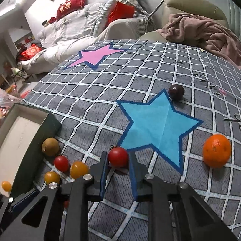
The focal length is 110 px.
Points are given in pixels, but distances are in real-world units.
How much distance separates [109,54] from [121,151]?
31.3 cm

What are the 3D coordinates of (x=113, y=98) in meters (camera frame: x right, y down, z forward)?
(-0.012, -0.037, 0.187)

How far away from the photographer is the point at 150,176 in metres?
0.08

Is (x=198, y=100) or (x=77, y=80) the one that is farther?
(x=77, y=80)

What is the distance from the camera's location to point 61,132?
0.17 m

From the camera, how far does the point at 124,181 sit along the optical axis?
0.11 metres

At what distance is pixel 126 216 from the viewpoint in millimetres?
87

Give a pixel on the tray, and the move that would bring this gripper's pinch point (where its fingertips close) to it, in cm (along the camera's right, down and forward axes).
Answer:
(33, 148), offset (-12.1, -0.5, -0.3)

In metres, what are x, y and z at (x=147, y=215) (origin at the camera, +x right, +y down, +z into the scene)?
(0.029, 0.096, 0.084)

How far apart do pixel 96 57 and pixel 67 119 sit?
24.7cm

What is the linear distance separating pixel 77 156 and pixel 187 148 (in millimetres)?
140

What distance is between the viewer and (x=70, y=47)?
37.07 inches

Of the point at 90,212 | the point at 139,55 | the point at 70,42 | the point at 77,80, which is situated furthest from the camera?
the point at 70,42

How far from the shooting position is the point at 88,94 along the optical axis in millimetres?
207

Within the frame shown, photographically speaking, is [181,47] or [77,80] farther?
[181,47]

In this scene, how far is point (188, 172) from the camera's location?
0.10m

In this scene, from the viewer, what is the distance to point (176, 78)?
0.20m

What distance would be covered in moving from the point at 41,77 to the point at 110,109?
2.43 meters
